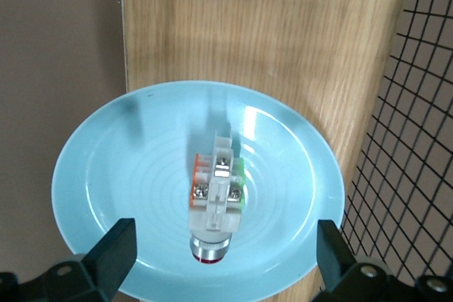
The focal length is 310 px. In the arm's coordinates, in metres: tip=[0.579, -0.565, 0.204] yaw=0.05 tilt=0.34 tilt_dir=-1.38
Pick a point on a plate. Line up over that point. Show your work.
Plate: pixel (109, 165)
Going straight down, the gripper lands at: (226, 219)
Offset right in the image: about -0.075 m
Offset up in the image: about 0.018 m
Image right, in the arm's axes = (cos(yaw), sin(yaw)) = (cos(0.05), sin(0.05)) = (0.999, 0.050)
Image up, in the arm's axes = (-sin(yaw), cos(yaw)) = (-0.050, 0.999)
Move = offset right * image right + offset up * image up = -0.075 * (0.999, 0.050) + 0.018 * (-0.050, 0.999) = (-0.076, 0.014) m
New position = tip + move = (0.579, -0.565) + (-0.076, 0.014) = (0.503, -0.551) m
Length of the move = sqrt((-0.076)^2 + 0.014^2) = 0.077 m
Lined up to begin with (within 0.02 m)? 0.077 >= 0.02, so no
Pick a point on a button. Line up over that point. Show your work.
Button: pixel (216, 196)
Going straight down, the gripper lands at: (226, 219)
Offset right in the image: about -0.005 m
Offset up in the image: about 0.016 m
Image right, in the arm's axes = (cos(yaw), sin(yaw)) = (cos(0.05), sin(0.05)) = (0.999, 0.050)
Image up, in the arm's axes = (-sin(yaw), cos(yaw)) = (-0.050, 0.999)
Move = offset right * image right + offset up * image up = -0.005 * (0.999, 0.050) + 0.016 * (-0.050, 0.999) = (-0.006, 0.016) m
New position = tip + move = (0.579, -0.565) + (-0.006, 0.016) = (0.573, -0.549) m
Length of the move = sqrt((-0.006)^2 + 0.016^2) = 0.017 m
Lined up to begin with (within 0.02 m)? 0.017 < 0.02, so yes
